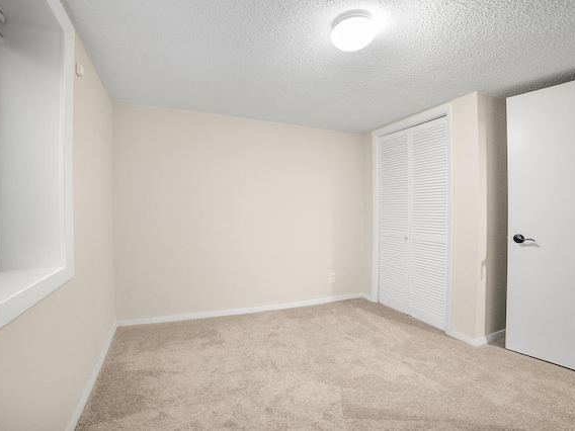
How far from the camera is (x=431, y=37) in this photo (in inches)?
66.7

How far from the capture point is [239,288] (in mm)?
3114

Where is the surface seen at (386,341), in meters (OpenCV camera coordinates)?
(0.90, 1.16, 2.49)

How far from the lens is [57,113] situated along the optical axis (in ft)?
4.23

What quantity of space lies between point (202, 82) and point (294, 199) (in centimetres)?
169

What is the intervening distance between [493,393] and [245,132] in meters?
3.13

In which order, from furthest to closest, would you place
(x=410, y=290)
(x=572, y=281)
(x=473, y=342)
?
(x=410, y=290)
(x=473, y=342)
(x=572, y=281)

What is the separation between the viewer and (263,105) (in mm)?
2735

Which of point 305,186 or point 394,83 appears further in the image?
point 305,186

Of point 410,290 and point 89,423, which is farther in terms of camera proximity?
point 410,290

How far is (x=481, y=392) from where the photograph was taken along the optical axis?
5.95 ft

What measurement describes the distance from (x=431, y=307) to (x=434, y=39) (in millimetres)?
2473

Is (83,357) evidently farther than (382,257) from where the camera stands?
No

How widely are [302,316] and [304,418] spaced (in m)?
1.55

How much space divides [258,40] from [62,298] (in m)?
1.86

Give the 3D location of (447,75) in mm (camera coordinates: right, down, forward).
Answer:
(1266, -1112, 2162)

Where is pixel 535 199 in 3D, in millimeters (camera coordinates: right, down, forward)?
(2002, -128, 2240)

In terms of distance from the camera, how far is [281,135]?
3.32 metres

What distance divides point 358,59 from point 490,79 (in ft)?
3.91

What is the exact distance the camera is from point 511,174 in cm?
236

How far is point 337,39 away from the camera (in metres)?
1.57

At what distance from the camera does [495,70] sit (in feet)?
6.84

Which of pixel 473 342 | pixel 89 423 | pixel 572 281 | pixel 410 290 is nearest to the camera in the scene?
pixel 89 423
